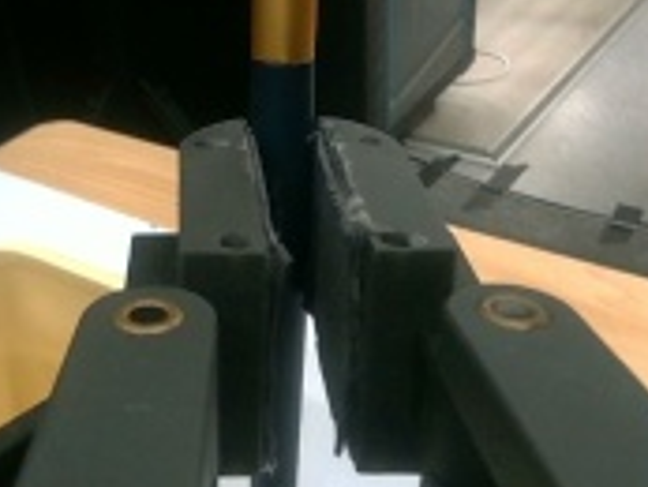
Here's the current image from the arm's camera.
Question: Which is farther away in this picture, the spot at x=402, y=361 or the spot at x=69, y=69? Reply in plain English.
Answer: The spot at x=69, y=69, I'd say.

Question: I need to know if the spot at x=451, y=320 is closer than 5 inches to the camera. True or false?
Answer: True.

Question: 6 inches: is the spot at x=192, y=256 farther than that from the camera? True or false?
Answer: False.

Question: please estimate depth for the spot at x=117, y=13
Reply in plain English.
Answer: 56.8 inches.

Question: depth check: the spot at x=526, y=73 beyond the spot at x=114, y=342? True or false?
Answer: True.

Question: So how far is the spot at x=192, y=256 from the spot at x=526, y=73? Reply in plain English.
Answer: My estimate is 93.8 inches.

